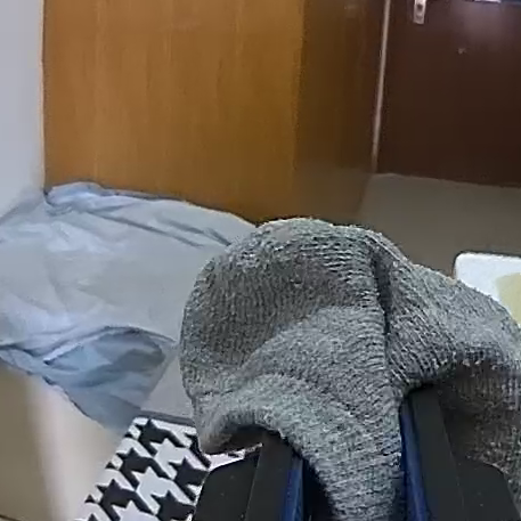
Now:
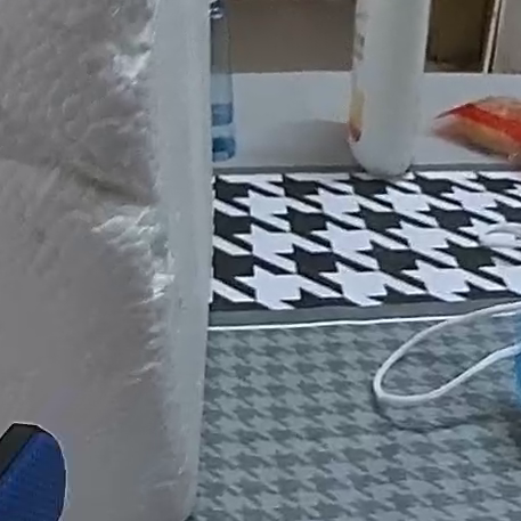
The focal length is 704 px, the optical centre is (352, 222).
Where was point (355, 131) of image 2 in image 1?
out of view
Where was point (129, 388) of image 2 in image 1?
out of view
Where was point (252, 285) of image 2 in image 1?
out of view
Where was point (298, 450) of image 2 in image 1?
out of view
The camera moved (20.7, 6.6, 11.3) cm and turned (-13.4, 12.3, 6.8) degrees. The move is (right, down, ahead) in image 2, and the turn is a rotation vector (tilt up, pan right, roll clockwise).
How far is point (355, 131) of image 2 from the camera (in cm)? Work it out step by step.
Same point in image 1: out of view, so can't triangulate
Depth ≈ 37.8 cm
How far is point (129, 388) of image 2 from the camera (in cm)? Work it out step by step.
Same point in image 1: out of view, so can't triangulate
Depth ≈ 14.9 cm
